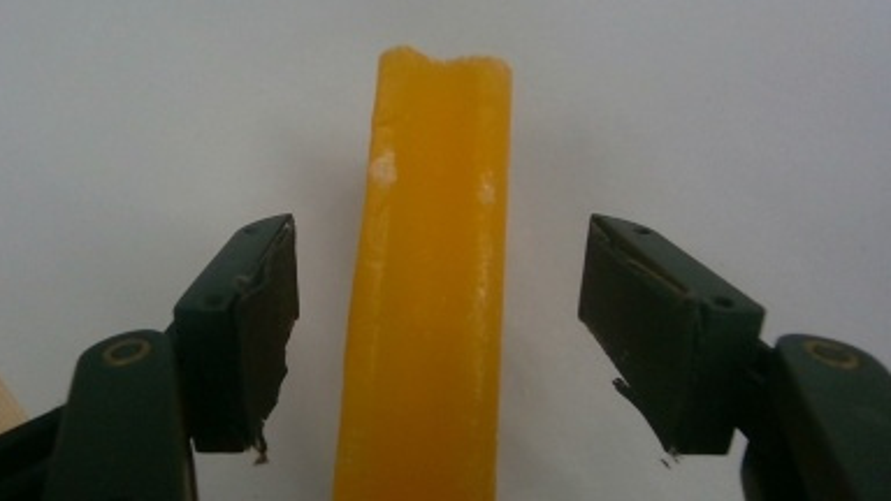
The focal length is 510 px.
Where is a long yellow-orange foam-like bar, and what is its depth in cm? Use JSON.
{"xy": [418, 439], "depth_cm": 8.5}
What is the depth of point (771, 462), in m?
0.063
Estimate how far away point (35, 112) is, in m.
0.177
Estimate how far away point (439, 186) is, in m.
0.097
